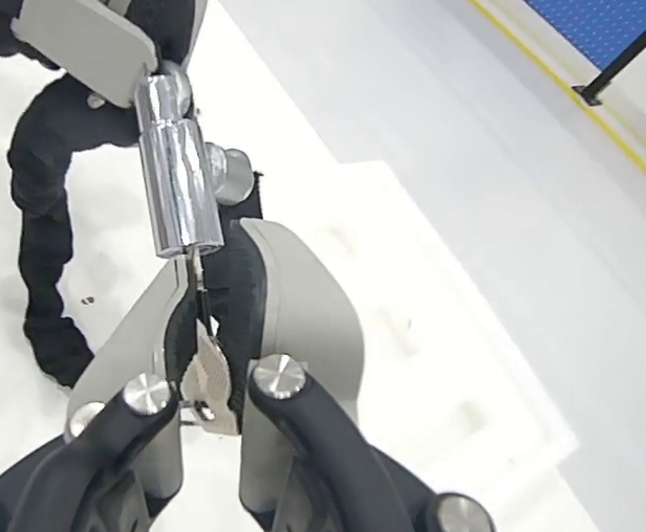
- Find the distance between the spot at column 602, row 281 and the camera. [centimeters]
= 188.6
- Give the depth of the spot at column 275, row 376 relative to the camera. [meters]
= 0.086
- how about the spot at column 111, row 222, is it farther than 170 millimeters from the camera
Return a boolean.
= True
